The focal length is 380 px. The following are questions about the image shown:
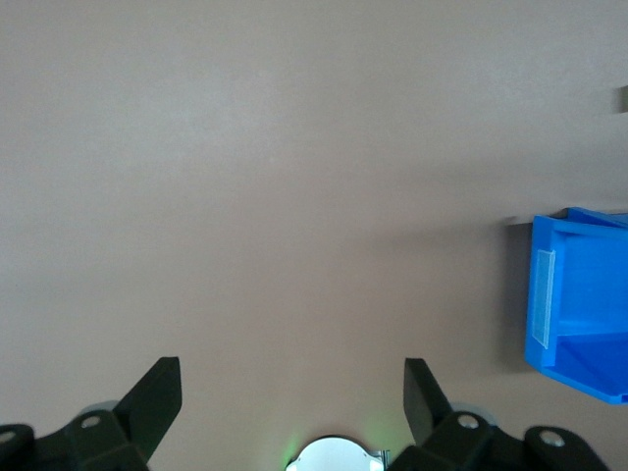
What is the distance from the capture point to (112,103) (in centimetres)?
58.4

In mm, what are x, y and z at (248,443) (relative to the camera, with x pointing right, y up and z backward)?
(-130, -388, -721)

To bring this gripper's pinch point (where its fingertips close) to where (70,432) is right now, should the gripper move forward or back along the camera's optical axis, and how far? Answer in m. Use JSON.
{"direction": "back", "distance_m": 0.062}

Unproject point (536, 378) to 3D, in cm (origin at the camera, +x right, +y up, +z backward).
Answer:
(38.2, -24.1, -65.7)

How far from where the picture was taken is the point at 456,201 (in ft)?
1.98

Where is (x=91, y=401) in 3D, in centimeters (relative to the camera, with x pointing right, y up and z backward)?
(-42.5, -30.6, -71.0)

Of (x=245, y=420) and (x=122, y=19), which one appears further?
(x=245, y=420)

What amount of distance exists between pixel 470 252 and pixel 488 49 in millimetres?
307

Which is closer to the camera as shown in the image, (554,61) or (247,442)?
(554,61)

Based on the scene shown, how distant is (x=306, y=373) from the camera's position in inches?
26.76

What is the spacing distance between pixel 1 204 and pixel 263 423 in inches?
23.25

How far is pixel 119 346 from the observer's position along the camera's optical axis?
681 mm

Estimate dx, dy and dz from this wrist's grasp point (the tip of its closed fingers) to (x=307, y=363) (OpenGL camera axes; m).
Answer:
(-0.006, -0.158, -0.510)

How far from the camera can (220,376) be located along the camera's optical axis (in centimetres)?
68.7

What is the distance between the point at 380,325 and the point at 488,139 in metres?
0.34

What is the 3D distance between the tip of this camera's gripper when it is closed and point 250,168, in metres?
0.48

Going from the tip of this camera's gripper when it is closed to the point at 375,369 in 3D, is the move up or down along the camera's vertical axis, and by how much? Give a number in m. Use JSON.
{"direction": "down", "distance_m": 0.167}

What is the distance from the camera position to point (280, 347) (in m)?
0.67

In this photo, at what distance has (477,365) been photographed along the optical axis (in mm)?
659

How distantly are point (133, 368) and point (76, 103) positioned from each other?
0.46m

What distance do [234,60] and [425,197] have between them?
35.9cm

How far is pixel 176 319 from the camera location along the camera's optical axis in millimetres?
664

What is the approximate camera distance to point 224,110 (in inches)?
22.82

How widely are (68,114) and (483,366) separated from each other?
0.80m
